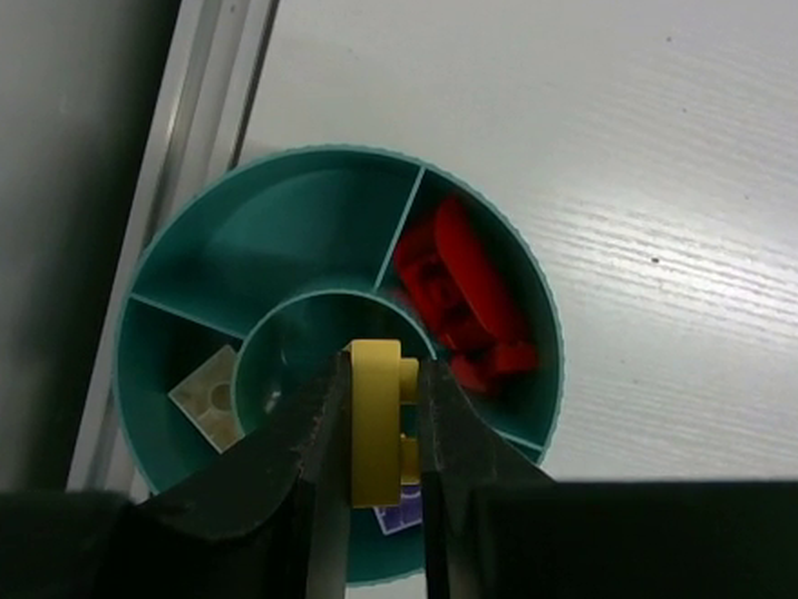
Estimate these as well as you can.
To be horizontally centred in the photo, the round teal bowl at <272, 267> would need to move right.
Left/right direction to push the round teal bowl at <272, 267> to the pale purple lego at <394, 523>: right.
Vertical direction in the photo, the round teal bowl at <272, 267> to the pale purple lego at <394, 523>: down.
